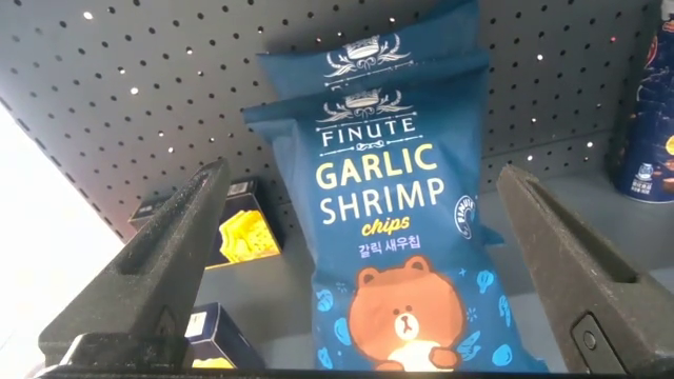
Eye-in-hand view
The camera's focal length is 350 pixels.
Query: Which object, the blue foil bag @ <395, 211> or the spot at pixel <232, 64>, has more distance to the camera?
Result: The spot at pixel <232, 64>
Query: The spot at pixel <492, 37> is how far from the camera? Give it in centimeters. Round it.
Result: 35 centimeters
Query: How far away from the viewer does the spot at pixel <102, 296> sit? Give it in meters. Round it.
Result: 0.06 meters
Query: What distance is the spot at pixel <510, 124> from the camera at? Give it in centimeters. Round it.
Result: 41 centimeters
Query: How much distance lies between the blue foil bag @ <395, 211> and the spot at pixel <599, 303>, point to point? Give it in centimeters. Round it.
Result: 18 centimeters
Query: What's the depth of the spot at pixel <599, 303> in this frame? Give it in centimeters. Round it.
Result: 7 centimeters
